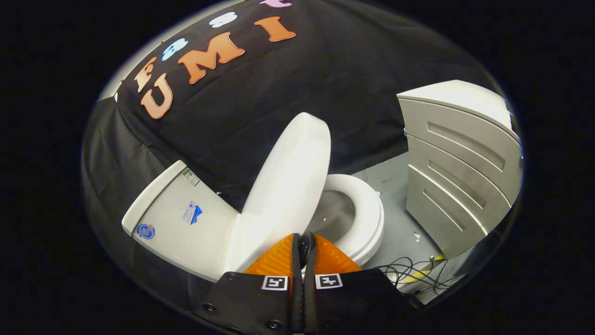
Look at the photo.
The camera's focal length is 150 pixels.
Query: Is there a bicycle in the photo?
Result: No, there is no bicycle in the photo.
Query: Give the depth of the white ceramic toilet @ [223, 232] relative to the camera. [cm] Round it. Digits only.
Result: 46
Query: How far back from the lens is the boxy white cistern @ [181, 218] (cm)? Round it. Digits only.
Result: 33
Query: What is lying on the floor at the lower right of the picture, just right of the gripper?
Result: It is a tangle of thin black cables.
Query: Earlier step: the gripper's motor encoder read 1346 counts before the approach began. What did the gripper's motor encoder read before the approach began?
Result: The gripper's motor encoder read 1346 counts.
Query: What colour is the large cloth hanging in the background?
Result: Black
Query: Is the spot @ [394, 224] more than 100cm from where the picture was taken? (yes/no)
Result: No
